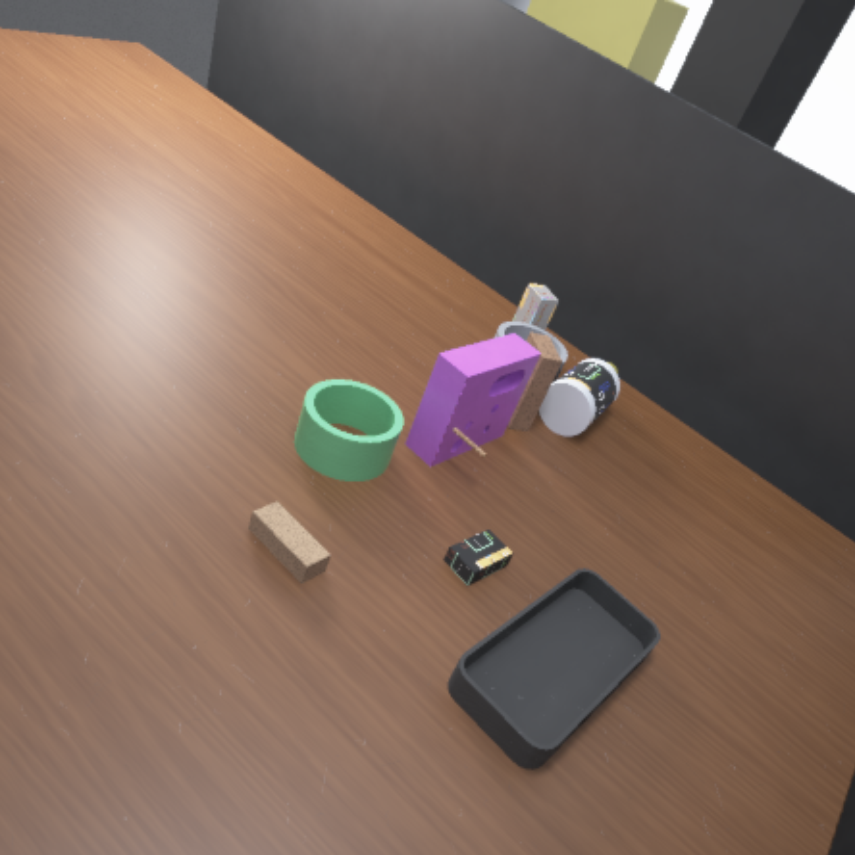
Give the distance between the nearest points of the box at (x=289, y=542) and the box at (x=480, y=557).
10.6 centimetres.
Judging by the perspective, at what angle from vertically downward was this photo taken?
55 degrees.
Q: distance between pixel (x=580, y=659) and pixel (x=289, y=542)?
25.4 centimetres.
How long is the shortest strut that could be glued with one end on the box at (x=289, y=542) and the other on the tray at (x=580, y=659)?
13.0 centimetres.
